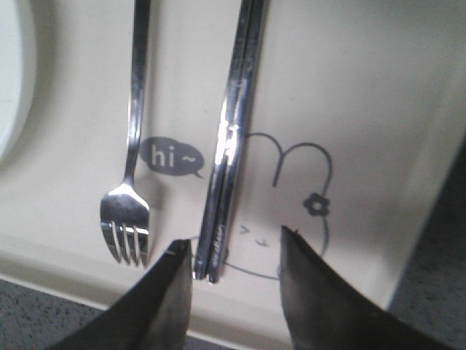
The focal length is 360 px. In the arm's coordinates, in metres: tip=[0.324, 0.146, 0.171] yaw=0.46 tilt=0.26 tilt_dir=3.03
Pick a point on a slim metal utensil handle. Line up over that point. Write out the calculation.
Slim metal utensil handle: at (235, 109)
Going straight down, the gripper lands at: (264, 208)
Gap right in the image ≈ -0.011 m
Gap up in the image ≈ 0.047 m
Image right, in the arm's axes = (cos(yaw), sin(yaw)) = (cos(0.46), sin(0.46)) = (0.896, 0.444)
Image up, in the arm's axes = (-sin(yaw), cos(yaw)) = (-0.444, 0.896)
Move = gap right × image right + gap up × image up = -0.011 × (0.896, 0.444) + 0.047 × (-0.444, 0.896) = (-0.031, 0.037) m
Goal = tip + move = (0.324, 0.146) + (-0.031, 0.037) = (0.293, 0.183) m
Distance to move = √((-0.031)² + 0.037²) = 0.048 m
Already lined up (within 0.02 m)? 0.048 ≥ 0.02, so no
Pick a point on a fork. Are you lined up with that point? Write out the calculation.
Fork: at (124, 209)
Going straight down, the gripper lands at: (264, 208)
Gap right in the image ≈ -0.062 m
Gap up in the image ≈ 0.003 m
Image right, in the arm's axes = (cos(yaw), sin(yaw)) = (cos(0.46), sin(0.46)) = (0.896, 0.444)
Image up, in the arm's axes = (-sin(yaw), cos(yaw)) = (-0.444, 0.896)
Move = gap right × image right + gap up × image up = -0.062 × (0.896, 0.444) + 0.003 × (-0.444, 0.896) = (-0.057, -0.025) m
Goal = tip + move = (0.324, 0.146) + (-0.057, -0.025) = (0.267, 0.121) m
Distance to move = √((-0.057)² + (-0.025)²) = 0.062 m
Lined up (within 0.02 m)? 0.062 ≥ 0.02, so no
